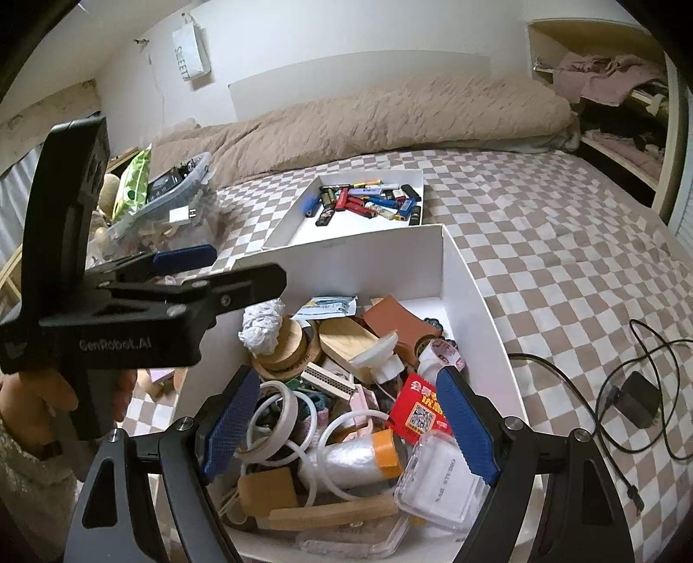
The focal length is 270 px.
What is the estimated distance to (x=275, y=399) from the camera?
10.21 inches

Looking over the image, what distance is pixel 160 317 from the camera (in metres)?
0.069

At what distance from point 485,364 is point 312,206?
527 mm

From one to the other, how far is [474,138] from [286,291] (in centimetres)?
76.2

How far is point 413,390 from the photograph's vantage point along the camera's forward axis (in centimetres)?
22.8

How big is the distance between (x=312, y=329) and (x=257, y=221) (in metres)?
0.419

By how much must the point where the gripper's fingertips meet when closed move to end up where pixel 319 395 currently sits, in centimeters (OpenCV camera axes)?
(-3.0, 5.8, 12.1)

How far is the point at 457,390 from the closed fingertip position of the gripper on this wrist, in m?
0.053

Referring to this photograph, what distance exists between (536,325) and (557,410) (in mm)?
121

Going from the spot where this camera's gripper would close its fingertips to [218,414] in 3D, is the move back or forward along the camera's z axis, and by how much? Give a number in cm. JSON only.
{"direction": "back", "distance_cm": 5.7}

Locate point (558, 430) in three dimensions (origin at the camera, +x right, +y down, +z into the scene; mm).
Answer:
(225, 141, 196)

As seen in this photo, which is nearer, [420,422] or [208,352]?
[420,422]

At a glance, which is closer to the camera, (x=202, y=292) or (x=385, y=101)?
(x=202, y=292)

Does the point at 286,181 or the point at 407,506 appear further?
the point at 286,181

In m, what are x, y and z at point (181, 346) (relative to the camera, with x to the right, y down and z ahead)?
(-0.053, 0.015, 0.072)

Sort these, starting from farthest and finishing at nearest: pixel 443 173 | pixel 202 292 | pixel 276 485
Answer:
pixel 443 173, pixel 276 485, pixel 202 292

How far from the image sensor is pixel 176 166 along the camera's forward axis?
48.5 centimetres

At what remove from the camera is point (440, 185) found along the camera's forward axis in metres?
0.592

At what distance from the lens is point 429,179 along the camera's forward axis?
619mm

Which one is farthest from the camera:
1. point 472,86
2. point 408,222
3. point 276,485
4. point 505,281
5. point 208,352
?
point 472,86

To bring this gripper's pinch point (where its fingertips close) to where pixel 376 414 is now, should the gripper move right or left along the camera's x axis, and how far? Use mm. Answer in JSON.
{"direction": "right", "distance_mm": 22}

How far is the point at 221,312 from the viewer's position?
0.348ft

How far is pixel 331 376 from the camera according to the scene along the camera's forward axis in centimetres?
26.0

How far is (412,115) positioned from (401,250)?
64.3 cm

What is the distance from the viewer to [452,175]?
24.62 inches

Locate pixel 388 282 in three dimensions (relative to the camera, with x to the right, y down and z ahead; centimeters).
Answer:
(5.1, -2.3, 34.6)

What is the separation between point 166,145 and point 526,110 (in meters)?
1.407
